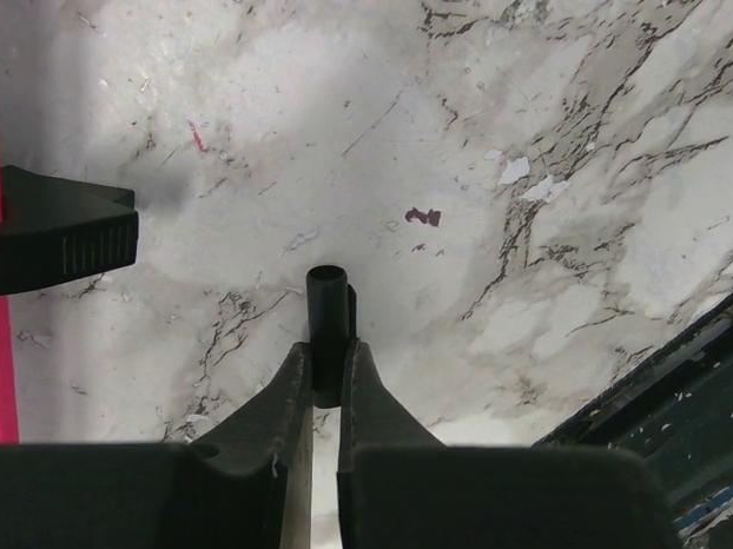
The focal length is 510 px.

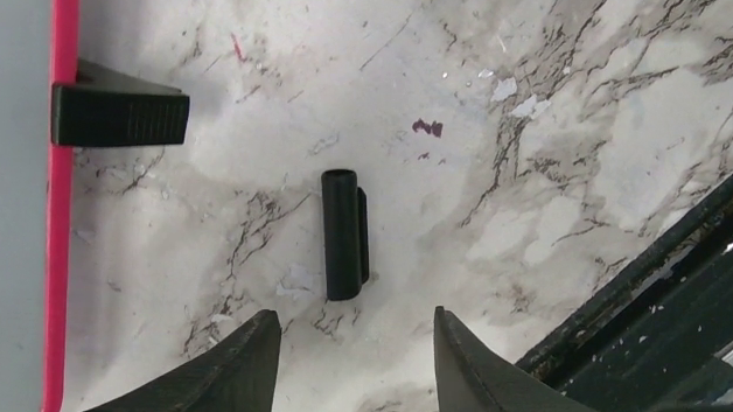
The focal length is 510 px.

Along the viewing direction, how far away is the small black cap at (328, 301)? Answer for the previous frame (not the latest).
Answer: About 14 centimeters
